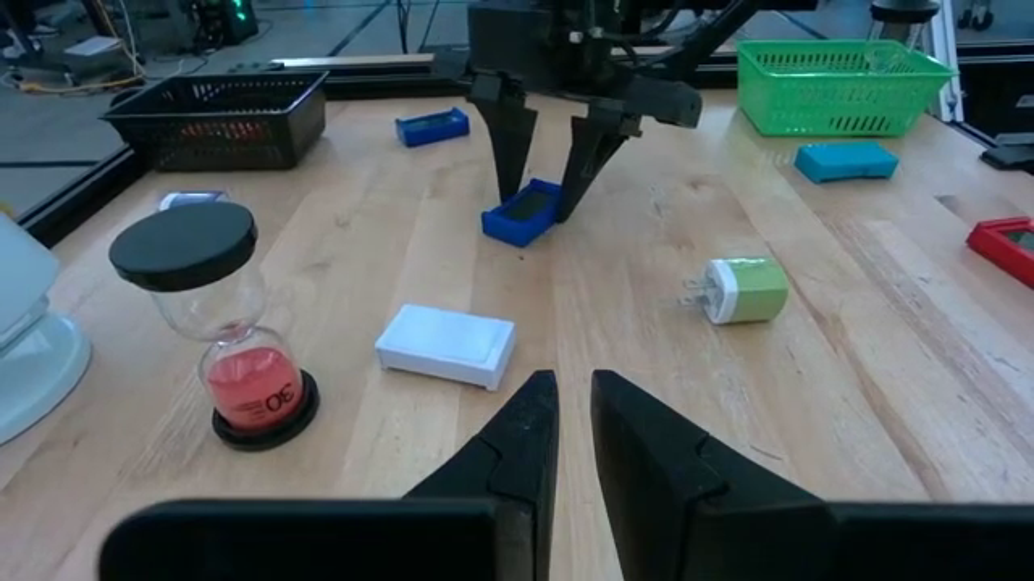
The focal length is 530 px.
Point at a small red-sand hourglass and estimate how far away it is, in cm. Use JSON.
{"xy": [181, 252], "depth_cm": 17.2}
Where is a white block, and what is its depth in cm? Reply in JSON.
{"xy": [443, 344], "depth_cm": 25.0}
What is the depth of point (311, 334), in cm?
28.2
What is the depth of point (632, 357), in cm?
26.1
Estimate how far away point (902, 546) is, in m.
0.04
